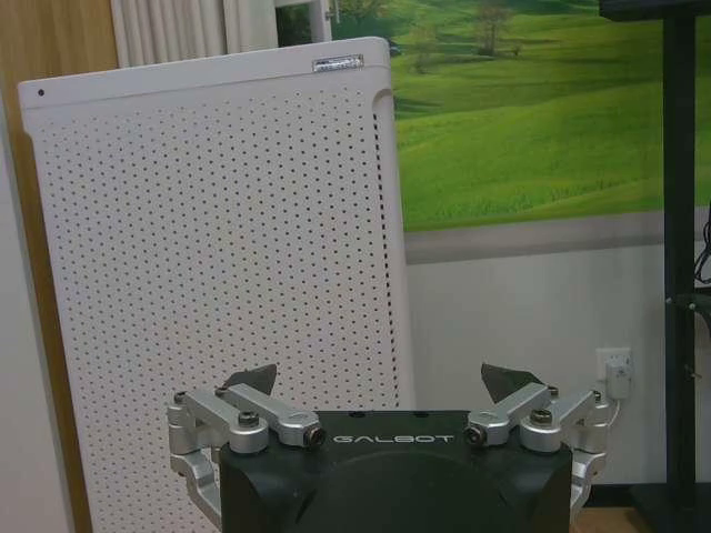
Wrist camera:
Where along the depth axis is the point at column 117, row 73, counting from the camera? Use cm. Approximately 62.2 centimetres.
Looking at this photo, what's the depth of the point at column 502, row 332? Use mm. Approximately 1123 millimetres.
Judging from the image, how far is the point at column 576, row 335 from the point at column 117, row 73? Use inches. Approximately 43.9 inches.
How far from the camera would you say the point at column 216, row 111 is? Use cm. Approximately 61.7 centimetres.
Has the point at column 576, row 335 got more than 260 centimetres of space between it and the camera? No.
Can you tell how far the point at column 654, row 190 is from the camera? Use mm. Approximately 1046 millimetres.
